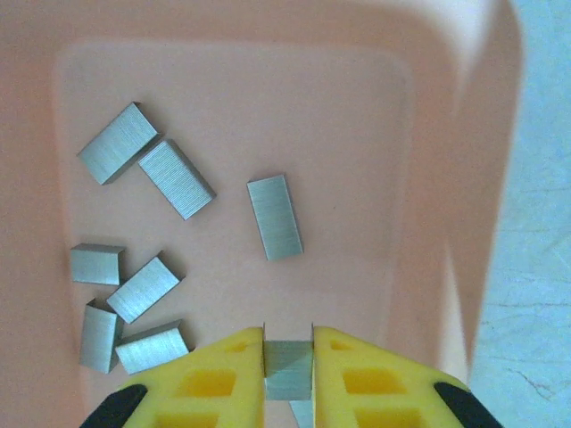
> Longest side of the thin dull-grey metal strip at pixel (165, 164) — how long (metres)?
0.024 metres
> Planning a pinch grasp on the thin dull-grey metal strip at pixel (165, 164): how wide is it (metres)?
0.013 metres
